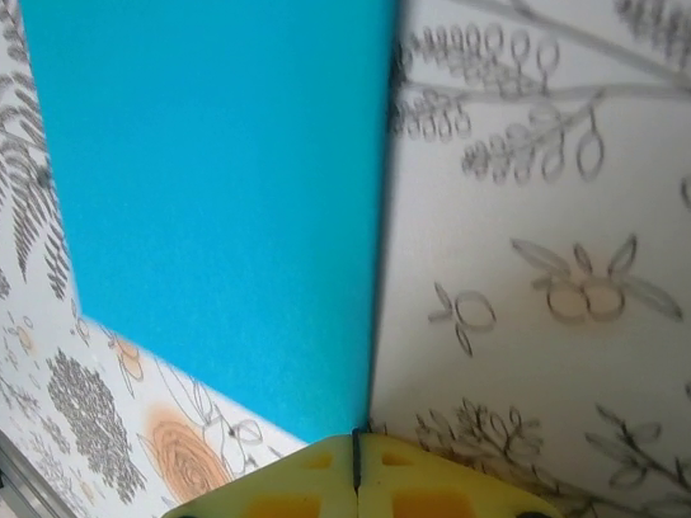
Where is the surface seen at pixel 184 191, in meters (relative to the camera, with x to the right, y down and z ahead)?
(-0.031, -0.013, 0.097)

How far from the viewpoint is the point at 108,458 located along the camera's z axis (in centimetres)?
18.0

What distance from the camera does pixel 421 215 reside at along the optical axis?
0.227ft

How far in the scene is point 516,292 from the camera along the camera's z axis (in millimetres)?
65

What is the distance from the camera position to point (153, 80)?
0.092 m

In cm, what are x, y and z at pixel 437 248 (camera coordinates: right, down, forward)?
(1.3, -0.2, 7.0)

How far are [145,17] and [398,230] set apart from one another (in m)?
0.059

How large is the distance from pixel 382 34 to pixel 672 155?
0.036 metres

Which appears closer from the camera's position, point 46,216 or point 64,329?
point 46,216

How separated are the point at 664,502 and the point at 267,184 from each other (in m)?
0.072

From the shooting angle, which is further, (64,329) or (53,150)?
(64,329)

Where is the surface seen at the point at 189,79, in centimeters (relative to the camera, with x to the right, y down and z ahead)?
(-2.7, -3.1, 8.6)

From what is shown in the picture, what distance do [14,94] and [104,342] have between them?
0.071m

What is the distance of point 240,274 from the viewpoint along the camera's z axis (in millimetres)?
95

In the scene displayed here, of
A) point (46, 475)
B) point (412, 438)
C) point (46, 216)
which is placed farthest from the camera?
point (46, 475)

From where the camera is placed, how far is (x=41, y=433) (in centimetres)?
22.2

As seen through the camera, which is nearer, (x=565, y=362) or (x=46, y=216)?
(x=565, y=362)

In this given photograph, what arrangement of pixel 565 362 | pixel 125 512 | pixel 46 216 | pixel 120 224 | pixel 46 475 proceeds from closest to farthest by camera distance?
pixel 565 362
pixel 120 224
pixel 46 216
pixel 125 512
pixel 46 475

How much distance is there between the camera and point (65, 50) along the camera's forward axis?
10.5 cm

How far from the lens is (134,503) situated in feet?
0.591

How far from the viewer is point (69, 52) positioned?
10.5 centimetres

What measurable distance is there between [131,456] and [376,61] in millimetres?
157

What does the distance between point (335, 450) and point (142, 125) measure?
0.071 metres
